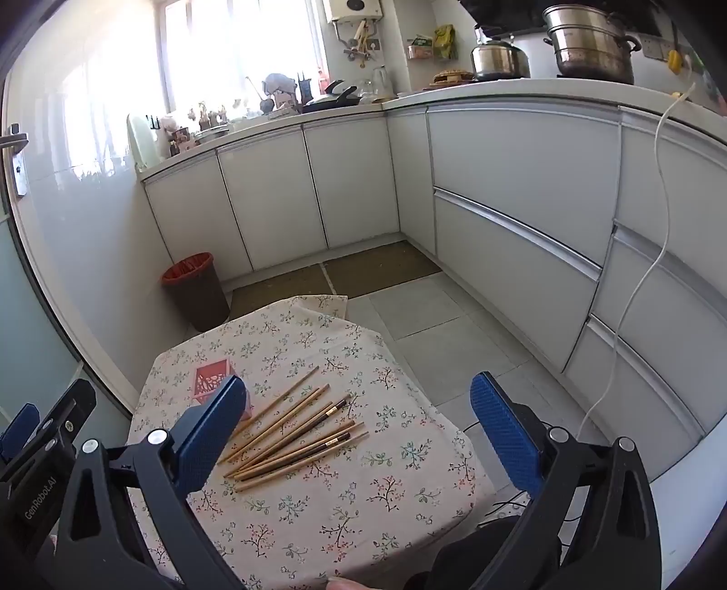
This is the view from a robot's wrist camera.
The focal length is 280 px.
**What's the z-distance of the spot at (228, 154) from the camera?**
Around 1.013 m.

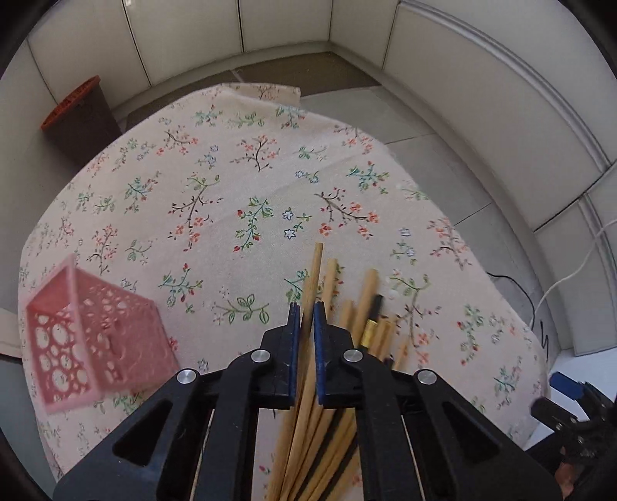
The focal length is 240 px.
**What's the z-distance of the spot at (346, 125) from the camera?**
Around 0.254 m.

